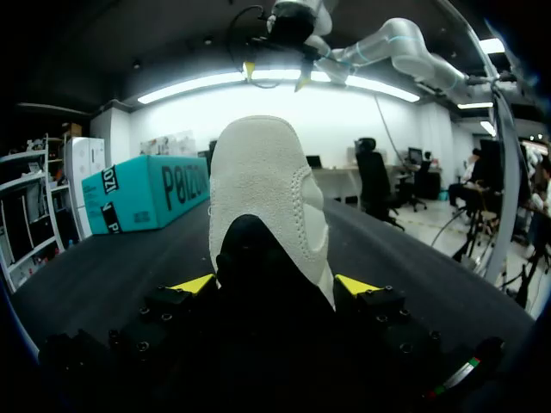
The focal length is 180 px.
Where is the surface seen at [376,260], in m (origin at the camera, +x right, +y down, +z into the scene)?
(0.100, 0.049, 0.157)

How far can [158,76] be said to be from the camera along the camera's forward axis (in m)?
1.941

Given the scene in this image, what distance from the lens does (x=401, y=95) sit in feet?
8.999

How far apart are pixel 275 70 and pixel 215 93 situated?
116.9 centimetres

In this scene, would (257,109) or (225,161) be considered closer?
(225,161)

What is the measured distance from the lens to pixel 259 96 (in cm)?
281.3

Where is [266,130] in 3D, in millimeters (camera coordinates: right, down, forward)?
(-4, -36, 76)

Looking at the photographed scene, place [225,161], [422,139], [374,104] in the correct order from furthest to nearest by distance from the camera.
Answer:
[422,139]
[374,104]
[225,161]

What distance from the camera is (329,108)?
297.4cm

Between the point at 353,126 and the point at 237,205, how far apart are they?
3.773 m

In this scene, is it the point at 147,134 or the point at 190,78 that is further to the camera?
the point at 147,134

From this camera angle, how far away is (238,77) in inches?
93.61

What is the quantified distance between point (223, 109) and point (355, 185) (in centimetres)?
280.9

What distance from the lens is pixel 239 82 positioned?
2682 mm

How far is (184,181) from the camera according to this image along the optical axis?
464mm

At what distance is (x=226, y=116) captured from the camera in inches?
111.57

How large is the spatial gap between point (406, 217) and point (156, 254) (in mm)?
3056

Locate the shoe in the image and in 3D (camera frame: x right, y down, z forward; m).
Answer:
[268,206], at (-0.003, -0.002, 0.078)
